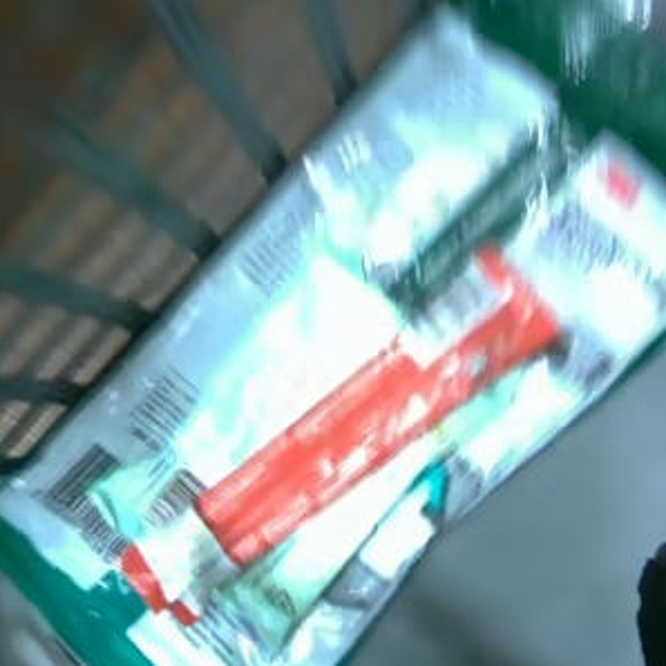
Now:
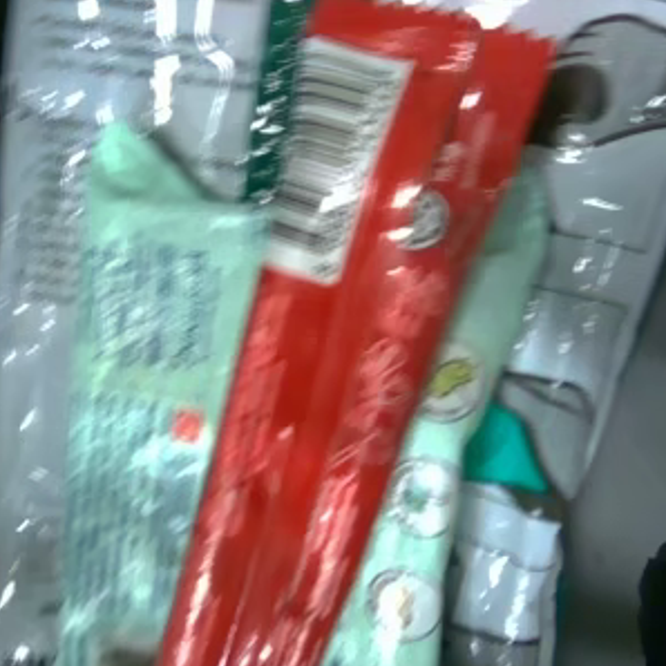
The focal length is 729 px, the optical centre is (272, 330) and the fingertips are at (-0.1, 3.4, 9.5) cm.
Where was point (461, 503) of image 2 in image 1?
[401, 495]
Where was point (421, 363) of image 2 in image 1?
[434, 419]
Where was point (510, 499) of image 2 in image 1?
[421, 507]
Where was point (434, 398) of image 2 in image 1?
[429, 437]
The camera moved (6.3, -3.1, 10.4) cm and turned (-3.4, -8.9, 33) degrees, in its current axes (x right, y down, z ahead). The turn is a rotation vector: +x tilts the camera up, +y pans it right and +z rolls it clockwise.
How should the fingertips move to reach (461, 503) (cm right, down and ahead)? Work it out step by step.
Match in image 1: (401, 495)
Lens distortion: small
Without the rotation = (401, 495) rotated by (3.4, 8.9, -33) degrees = (575, 326)
Shift in y = 326 - 503 = -177 px
Pixels from centre = 326 - 330 = -4 px
Depth = (focal length × move down - pixels from centre × move ahead) / shift = (729 × (-3.1) - (-4) × 10.4) / (-177) = (-2259.9 - (-41.6)) / (-177) = -2218.3 / (-177) = 12.5 cm
Right of the camera = (x - centre x) × depth / focal length = (461 - 272) × 12.5 / 729 = 3.2 cm
Down from the camera = (y - centre y) × depth / focal length = (503 - 330) × 12.5 / 729 = 3.0 cm
Offset = (right, down, depth) - fingertips = (3.2, 3.0, 12.5) - (-0.1, 3.4, 9.5) = (3.3, -0.4, 3.0) cm
If I closed now, would that point be between the fingertips? no
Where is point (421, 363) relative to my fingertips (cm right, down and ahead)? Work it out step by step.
Match in image 1: (434, 419)
Lens distortion: small
Without the rotation = (434, 419) rotated by (3.4, 8.9, -33) degrees = (563, 241)
Shift in x = 563 - 421 = 142 px
Pixels from centre = 563 - 272 = 291 px
Depth = (focal length × move right - pixels from centre × move ahead) / shift = (729 × 6.3 - 291 × 10.4) / 142 = (4592.7 - 3026.4) / 142 = 1566.3 / 142 = 11.0 cm
Right of the camera = (x - centre x) × depth / focal length = (421 - 272) × 11.0 / 729 = 2.2 cm
Down from the camera = (y - centre y) × depth / focal length = (363 - 330) × 11.0 / 729 = 0.5 cm
Offset = (right, down, depth) - fingertips = (2.2, 0.5, 11.0) - (-0.1, 3.4, 9.5) = (2.3, -2.9, 1.5) cm
If I closed now, would that point be between the fingertips? no
